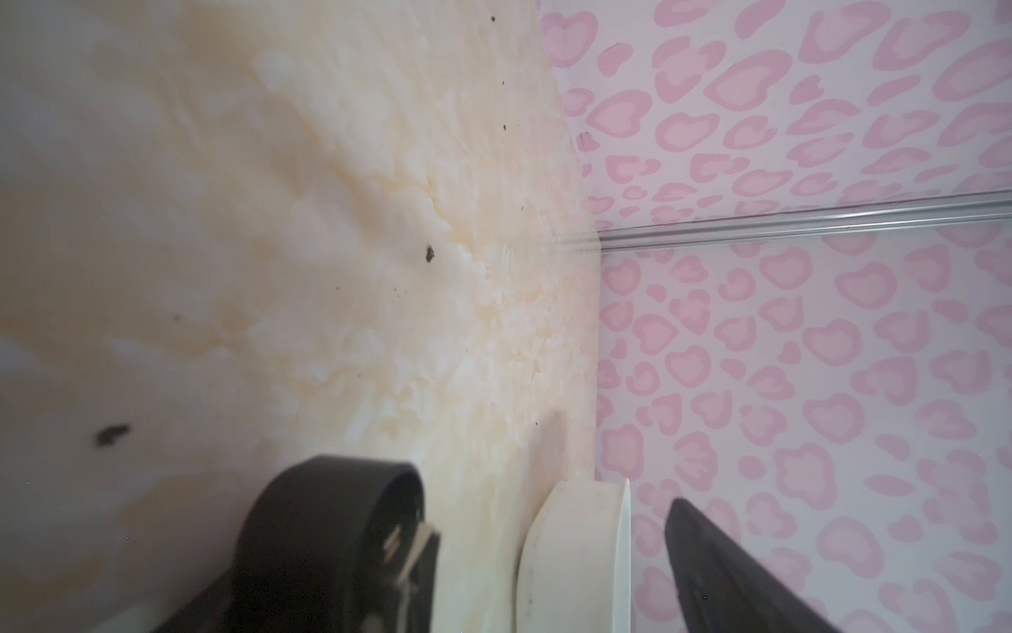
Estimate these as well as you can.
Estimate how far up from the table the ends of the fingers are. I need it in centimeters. About 4.5 cm.
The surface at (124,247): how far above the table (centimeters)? About 0.0 cm.
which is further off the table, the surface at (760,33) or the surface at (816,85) The surface at (816,85).
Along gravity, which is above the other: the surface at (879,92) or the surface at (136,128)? The surface at (879,92).
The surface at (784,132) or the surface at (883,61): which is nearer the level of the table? The surface at (784,132).
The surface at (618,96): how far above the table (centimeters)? About 5.4 cm.
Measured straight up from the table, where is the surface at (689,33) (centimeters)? About 12.3 cm.
